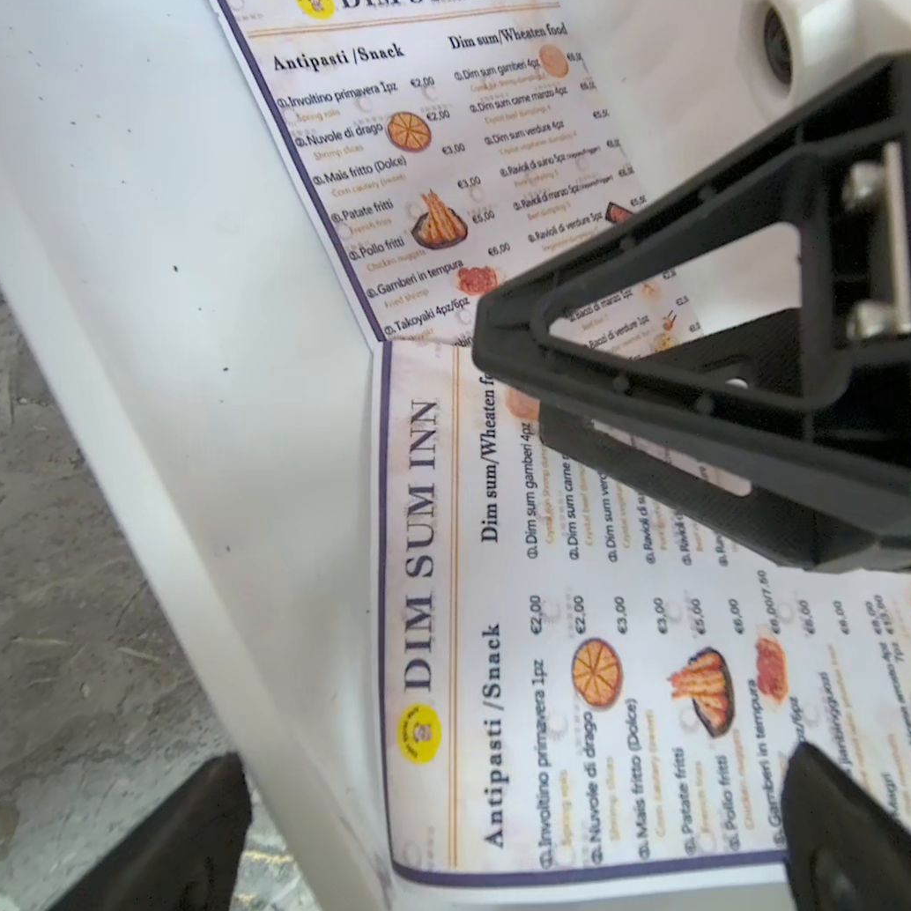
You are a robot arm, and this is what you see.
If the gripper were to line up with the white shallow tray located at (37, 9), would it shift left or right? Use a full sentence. With respect to the fingers, the white shallow tray is located on the left.
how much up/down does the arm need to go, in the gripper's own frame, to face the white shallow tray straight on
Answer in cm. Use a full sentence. The gripper's vertical error to the white shallow tray, expressed in its own frame, is 11.3 cm up.
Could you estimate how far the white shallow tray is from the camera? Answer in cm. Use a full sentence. The scene depth at the white shallow tray is 16.2 cm.
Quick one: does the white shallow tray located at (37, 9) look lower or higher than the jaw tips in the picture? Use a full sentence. The white shallow tray located at (37, 9) is higher in the picture.
